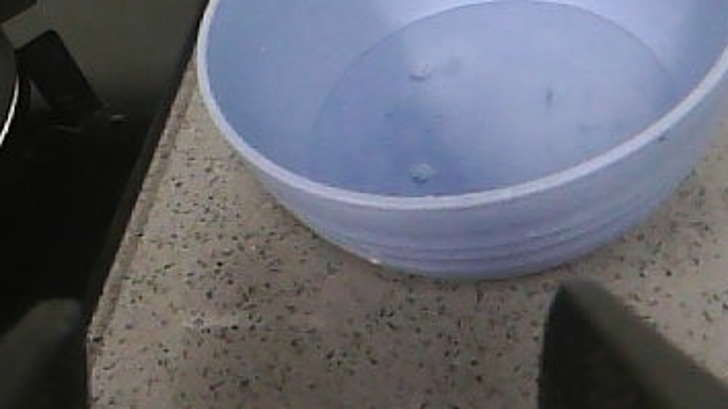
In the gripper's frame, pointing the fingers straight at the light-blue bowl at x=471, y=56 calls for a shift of 2.1 inches right and 1.4 inches down.
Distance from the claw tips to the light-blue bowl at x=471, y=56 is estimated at 9.0 inches.
